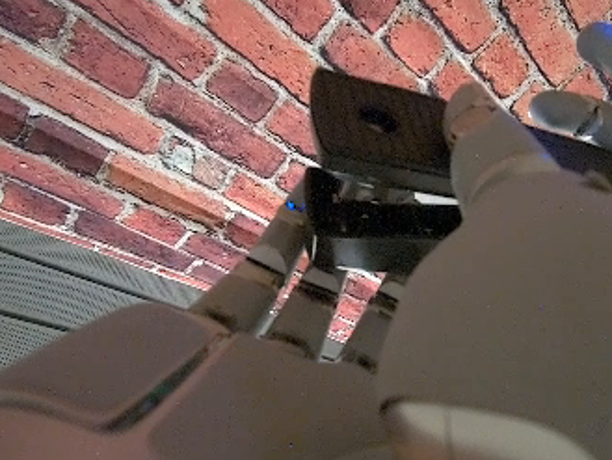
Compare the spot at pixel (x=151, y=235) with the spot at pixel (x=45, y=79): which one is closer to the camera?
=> spot at pixel (x=45, y=79)
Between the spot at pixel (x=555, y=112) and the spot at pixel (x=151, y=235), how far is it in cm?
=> 69
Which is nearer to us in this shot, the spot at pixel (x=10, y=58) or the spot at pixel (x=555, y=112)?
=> spot at pixel (x=555, y=112)
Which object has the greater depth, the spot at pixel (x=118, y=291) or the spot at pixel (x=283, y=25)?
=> spot at pixel (x=118, y=291)
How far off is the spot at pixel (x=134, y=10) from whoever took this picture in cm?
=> 55
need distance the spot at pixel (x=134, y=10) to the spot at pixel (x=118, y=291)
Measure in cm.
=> 118
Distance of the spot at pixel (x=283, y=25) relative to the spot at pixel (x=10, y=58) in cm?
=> 32
